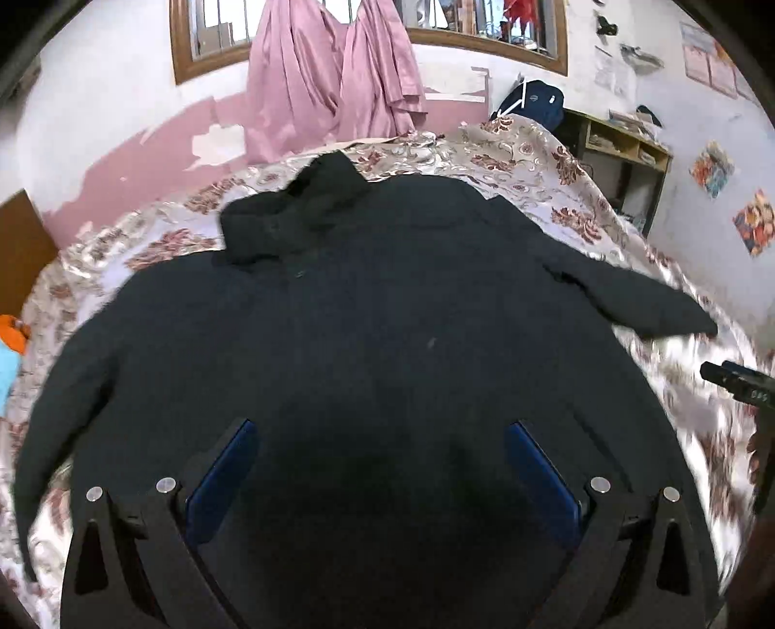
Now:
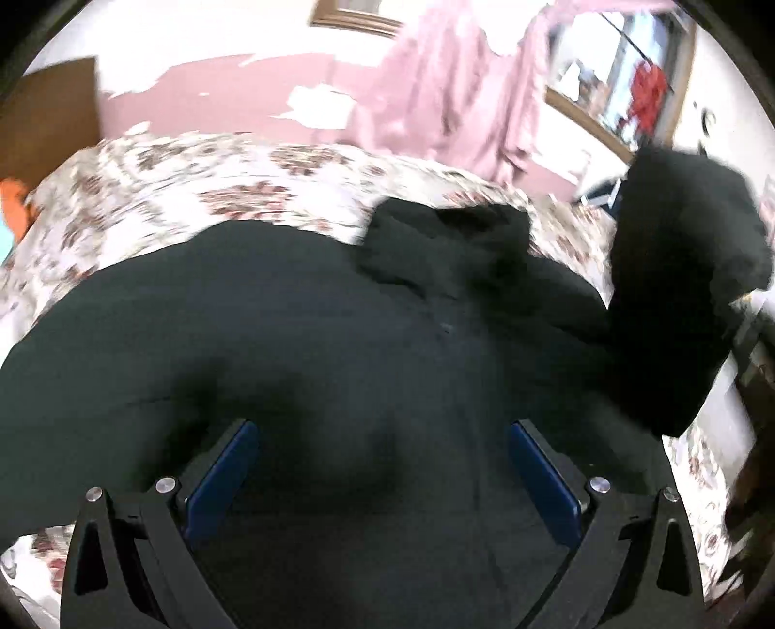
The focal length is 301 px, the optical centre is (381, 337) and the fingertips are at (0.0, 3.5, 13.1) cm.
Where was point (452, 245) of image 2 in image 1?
[289, 210]
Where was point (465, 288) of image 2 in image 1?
[308, 237]
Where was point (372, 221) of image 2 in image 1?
[225, 226]
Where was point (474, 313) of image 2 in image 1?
[320, 253]
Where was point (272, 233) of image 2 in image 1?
[162, 268]
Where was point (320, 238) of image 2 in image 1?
[199, 254]
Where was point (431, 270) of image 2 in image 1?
[276, 238]
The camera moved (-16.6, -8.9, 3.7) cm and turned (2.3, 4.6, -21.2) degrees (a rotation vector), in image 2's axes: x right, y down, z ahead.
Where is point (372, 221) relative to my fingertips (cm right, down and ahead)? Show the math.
In image 1: (225, 226)
Lens distortion: too large to triangulate
Depth ≈ 31.1 cm
Right of the camera ≈ -1.0 cm
Down from the camera ≈ -12.7 cm
From the fingertips = (right, down, depth) - fingertips = (-1.0, -12.7, 31.1) - (0.0, 3.5, 13.1) = (-1.0, -16.2, 18.0) cm
If I closed now, would that point be between the fingertips? no
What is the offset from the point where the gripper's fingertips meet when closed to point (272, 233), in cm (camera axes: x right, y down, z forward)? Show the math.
In image 1: (162, 268)
Lens distortion: too large to triangulate
Depth ≈ 27.1 cm
Right of the camera ≈ -10.8 cm
Down from the camera ≈ -10.3 cm
From the fingertips = (right, down, depth) - fingertips = (-10.8, -10.3, 27.1) - (0.0, 3.5, 13.1) = (-10.8, -13.8, 14.0) cm
If I closed now, would that point be between the fingertips? no
